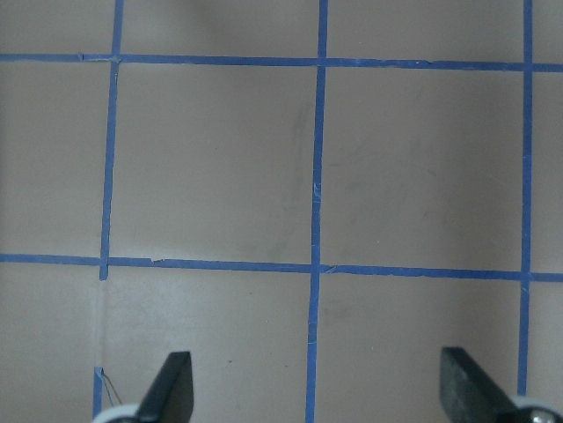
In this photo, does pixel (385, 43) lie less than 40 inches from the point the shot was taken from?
yes
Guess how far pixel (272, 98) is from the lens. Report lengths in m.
0.476 meters
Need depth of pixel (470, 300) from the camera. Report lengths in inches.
18.3 inches
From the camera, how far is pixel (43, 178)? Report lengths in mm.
483 millimeters
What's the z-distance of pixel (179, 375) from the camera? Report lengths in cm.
12.9 centimeters
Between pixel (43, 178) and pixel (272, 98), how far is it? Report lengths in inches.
11.3 inches
